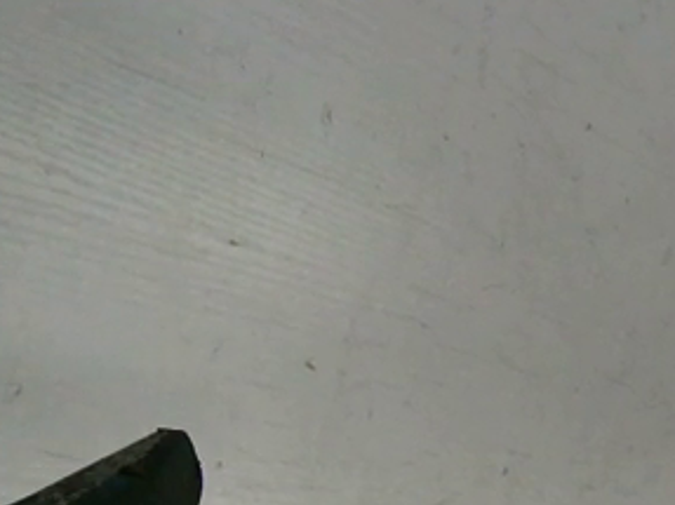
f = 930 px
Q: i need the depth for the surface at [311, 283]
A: It's roughly 30.4 cm from the lens.
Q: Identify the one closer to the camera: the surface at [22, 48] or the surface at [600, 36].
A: It's the surface at [22, 48].
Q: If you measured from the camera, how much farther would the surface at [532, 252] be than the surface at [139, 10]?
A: Estimated 6.8 cm.
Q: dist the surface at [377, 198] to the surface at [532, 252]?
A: The distance is about 7.0 cm.
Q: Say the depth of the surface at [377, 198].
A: Close to 31.4 cm.
